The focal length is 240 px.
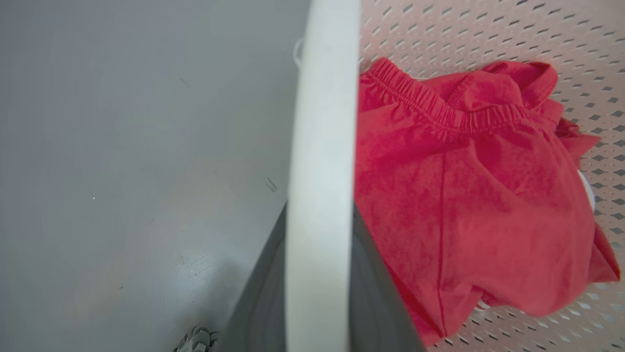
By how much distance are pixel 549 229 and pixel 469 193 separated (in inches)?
1.47

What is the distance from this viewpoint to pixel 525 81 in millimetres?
144

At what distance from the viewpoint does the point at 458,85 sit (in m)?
0.14

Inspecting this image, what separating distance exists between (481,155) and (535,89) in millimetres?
68

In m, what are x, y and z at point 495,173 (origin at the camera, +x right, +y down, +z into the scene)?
(0.093, 0.003, 0.117)

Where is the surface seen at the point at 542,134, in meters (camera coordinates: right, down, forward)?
(0.124, -0.018, 0.122)

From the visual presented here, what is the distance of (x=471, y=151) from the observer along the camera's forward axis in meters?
0.12

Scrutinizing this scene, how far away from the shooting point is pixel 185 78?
200 mm

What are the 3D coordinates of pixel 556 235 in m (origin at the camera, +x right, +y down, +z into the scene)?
(0.113, 0.031, 0.104)

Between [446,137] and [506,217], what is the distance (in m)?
0.05

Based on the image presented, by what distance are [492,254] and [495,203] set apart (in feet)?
0.08

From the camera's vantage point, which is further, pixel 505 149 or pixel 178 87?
pixel 178 87

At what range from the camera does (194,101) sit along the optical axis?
20.1 cm

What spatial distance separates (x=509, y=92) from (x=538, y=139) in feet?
0.12

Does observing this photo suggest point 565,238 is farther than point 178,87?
No

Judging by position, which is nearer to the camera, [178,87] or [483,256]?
[483,256]

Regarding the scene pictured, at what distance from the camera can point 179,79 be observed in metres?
0.20

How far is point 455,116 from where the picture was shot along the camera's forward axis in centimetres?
13.2

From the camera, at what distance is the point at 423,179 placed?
122 mm

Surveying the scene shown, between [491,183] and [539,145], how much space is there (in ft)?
0.11

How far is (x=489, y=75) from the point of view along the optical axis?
5.50 inches
